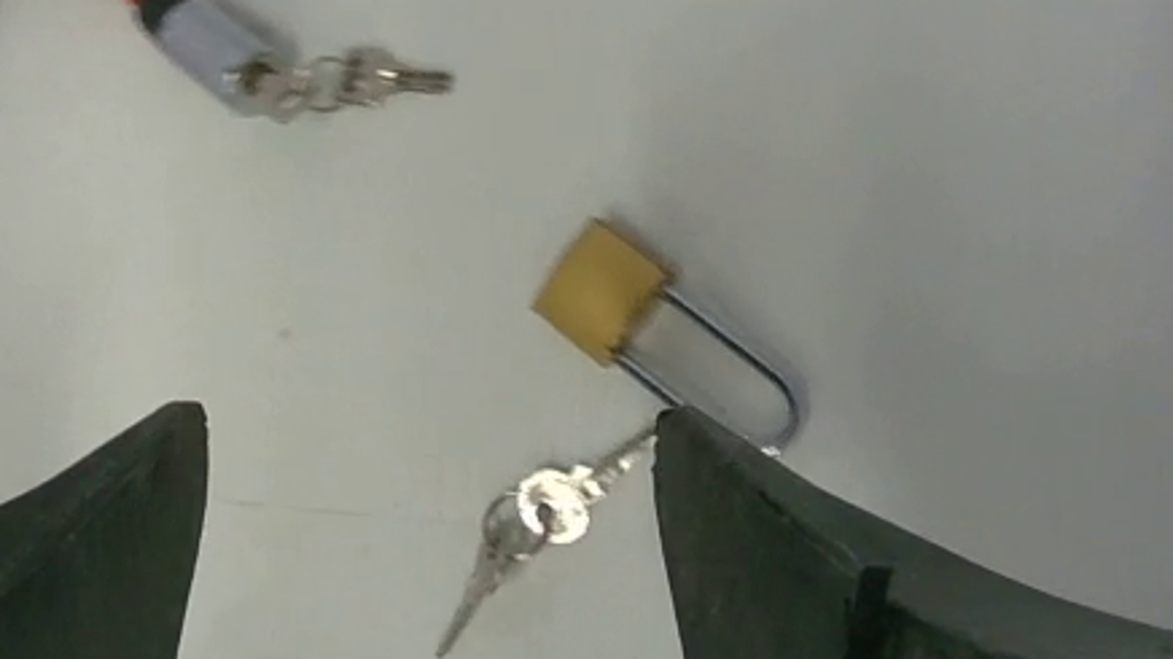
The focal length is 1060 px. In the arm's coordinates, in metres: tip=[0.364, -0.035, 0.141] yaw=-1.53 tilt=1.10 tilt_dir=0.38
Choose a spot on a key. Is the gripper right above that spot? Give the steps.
Key: pixel (512, 541)
Going straight down, the gripper lands at: (726, 429)
Error right in the image ≈ -0.061 m
Error up in the image ≈ -0.031 m
Image right, in the arm's axes = (cos(yaw), sin(yaw)) = (cos(-1.53), sin(-1.53)) = (0.041, -0.999)
Image up, in the arm's axes = (-sin(yaw), cos(yaw)) = (0.999, 0.041)
Move = error right · image right + error up · image up = -0.061 · (0.041, -0.999) + (-0.031) · (0.999, 0.041) = (-0.033, 0.060) m
Goal = tip + move = (0.364, -0.035) + (-0.033, 0.060) = (0.331, 0.025) m
Length of the move = √((-0.033)² + 0.060²) = 0.068 m
Lined up (within 0.02 m)? 0.068 ≥ 0.02, so no
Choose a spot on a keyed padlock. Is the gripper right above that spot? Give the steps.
Keyed padlock: pixel (606, 286)
Going straight down, the gripper lands at: (726, 429)
Error right in the image ≈ -0.027 m
Error up in the image ≈ 0.036 m
Image right, in the arm's axes = (cos(yaw), sin(yaw)) = (cos(-1.53), sin(-1.53)) = (0.041, -0.999)
Image up, in the arm's axes = (-sin(yaw), cos(yaw)) = (0.999, 0.041)
Move = error right · image right + error up · image up = -0.027 · (0.041, -0.999) + 0.036 · (0.999, 0.041) = (0.035, 0.028) m
Goal = tip + move = (0.364, -0.035) + (0.035, 0.028) = (0.399, -0.007) m
Length of the move = √(0.035² + 0.028²) = 0.045 m
Lined up (within 0.02 m)? 0.045 ≥ 0.02, so no
